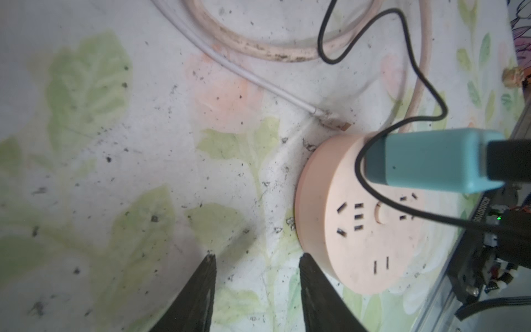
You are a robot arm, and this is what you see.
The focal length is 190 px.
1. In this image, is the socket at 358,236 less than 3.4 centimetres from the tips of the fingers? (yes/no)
No
